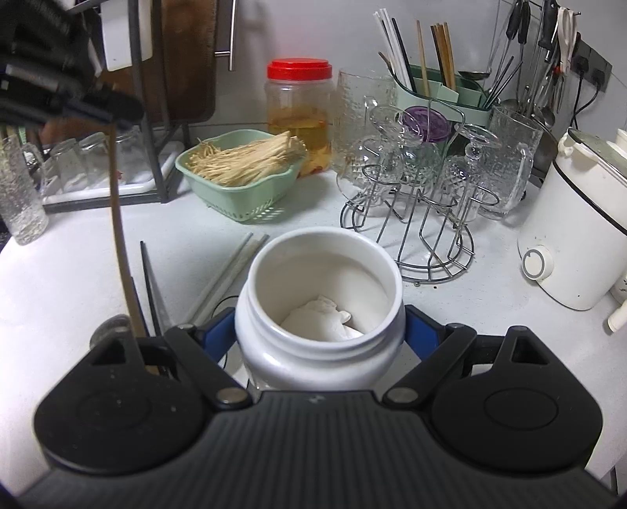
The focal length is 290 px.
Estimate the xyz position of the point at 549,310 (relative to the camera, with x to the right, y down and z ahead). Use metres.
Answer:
(0.277, 0.083, 0.257)

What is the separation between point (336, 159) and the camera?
1.406ft

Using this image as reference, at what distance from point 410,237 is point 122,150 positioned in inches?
16.34

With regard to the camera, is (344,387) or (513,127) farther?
(513,127)

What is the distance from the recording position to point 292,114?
1.187 feet

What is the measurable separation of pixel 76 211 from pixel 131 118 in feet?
1.094

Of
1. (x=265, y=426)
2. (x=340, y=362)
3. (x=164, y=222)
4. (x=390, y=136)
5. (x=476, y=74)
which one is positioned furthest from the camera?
(x=476, y=74)

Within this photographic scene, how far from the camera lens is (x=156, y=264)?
0.276 meters

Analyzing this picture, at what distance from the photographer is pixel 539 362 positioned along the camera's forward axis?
0.063 metres

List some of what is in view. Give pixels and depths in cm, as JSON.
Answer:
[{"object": "white jar", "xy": [319, 298], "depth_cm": 15.2}]

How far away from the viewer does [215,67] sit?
340 millimetres

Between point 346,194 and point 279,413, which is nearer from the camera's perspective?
point 279,413

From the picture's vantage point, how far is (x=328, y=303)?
0.152 meters

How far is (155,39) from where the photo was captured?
264mm

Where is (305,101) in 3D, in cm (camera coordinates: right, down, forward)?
(-1.7, -18.6, 35.4)

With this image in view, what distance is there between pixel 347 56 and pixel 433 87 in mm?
144

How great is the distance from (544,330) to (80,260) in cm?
54.8

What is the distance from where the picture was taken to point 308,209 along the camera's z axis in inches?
14.31
